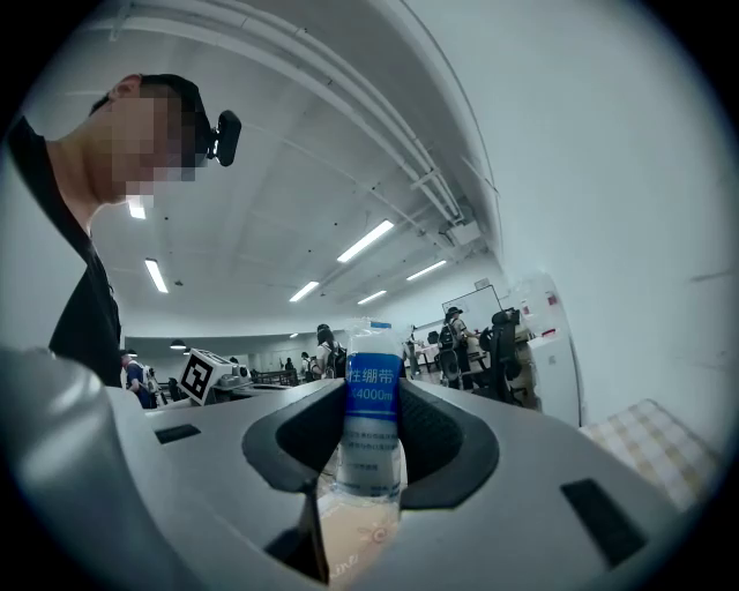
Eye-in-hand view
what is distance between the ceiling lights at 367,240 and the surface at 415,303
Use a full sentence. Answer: From the ceiling lights at 367,240 to the surface at 415,303 it is 3.92 m.
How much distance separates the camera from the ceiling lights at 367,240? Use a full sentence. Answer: In this image, the depth of the ceiling lights at 367,240 is roughly 2.81 m.
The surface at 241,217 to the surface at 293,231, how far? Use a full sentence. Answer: The 3D distance between the surface at 241,217 and the surface at 293,231 comes to 1.06 m.
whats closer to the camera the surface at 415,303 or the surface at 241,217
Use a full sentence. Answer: Between the surface at 415,303 and the surface at 241,217, the one that comes first in depth is the surface at 241,217.
